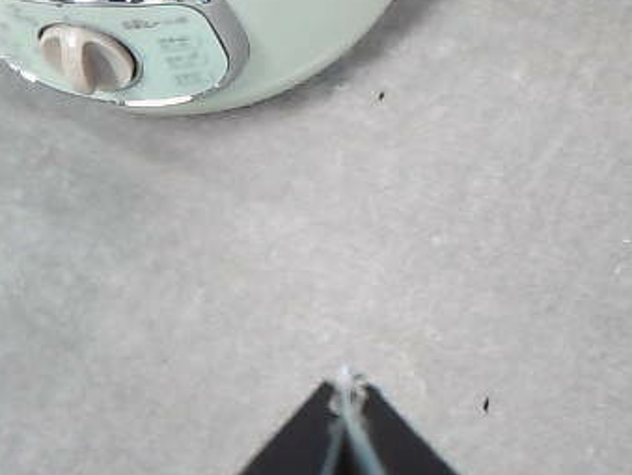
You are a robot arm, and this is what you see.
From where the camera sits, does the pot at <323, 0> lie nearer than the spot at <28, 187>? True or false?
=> true
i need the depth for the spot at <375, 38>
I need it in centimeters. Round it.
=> roughly 44 centimeters
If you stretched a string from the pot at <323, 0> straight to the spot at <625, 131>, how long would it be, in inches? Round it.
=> roughly 6 inches
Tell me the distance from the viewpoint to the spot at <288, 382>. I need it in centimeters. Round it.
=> roughly 38 centimeters
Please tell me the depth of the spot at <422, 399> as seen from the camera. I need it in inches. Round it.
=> roughly 15 inches
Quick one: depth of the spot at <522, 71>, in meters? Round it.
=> roughly 0.42 meters
